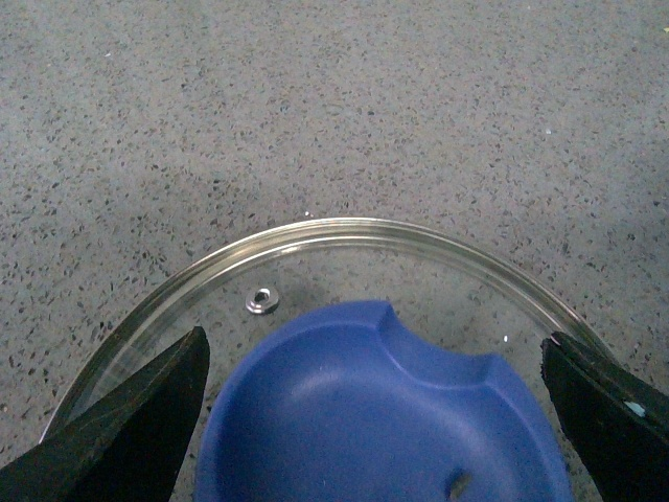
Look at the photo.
aim check on the lid at pixel column 456, row 295, tolerance 0.01 meters
(Y/N)
Answer: N
Robot, how far forward along the tool axis is the lid at pixel column 456, row 295 from your fingertips? Tell me briefly.
Answer: Estimated 0.037 meters.
